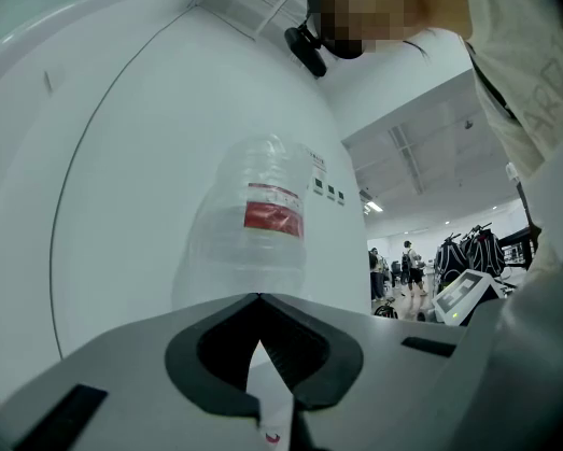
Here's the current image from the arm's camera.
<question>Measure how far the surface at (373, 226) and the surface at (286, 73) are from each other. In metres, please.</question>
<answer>7.763</answer>
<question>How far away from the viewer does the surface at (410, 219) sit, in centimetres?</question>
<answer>609.7</answer>
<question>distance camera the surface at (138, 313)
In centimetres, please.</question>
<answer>29.7</answer>
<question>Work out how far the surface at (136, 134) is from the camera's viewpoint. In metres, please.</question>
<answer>0.342</answer>
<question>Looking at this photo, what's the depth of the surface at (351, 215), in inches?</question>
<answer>48.9</answer>
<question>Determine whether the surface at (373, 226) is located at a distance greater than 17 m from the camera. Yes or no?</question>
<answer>No</answer>
